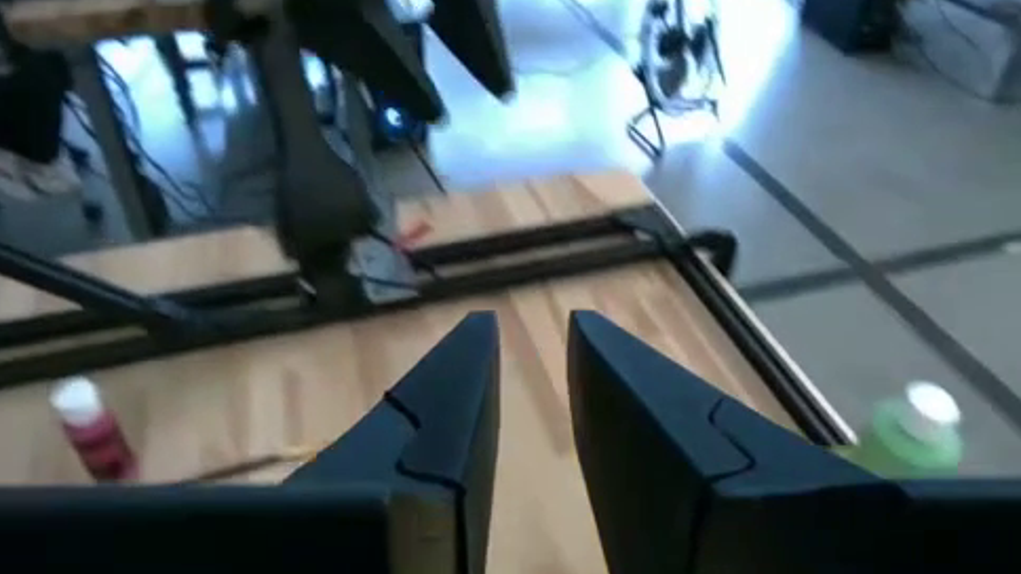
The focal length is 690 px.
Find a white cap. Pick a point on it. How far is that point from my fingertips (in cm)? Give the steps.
Where the fingertips would meet: pixel (548, 343), depth ~ 10.9 cm
White cap: pixel (933, 416), depth ~ 39.5 cm
Forward = object depth - fingertip depth = 39.5 - 10.9 = 28.6 cm
Right of the fingertips ~ 25.1 cm
Down from the fingertips ~ 9.2 cm
Distance = sqrt(forward**2 + right**2 + down**2) = sqrt(28.6**2 + 25.1**2 + 9.2**2) = 39.1 cm
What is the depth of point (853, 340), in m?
1.773
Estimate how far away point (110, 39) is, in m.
1.417
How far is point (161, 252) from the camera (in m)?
0.771
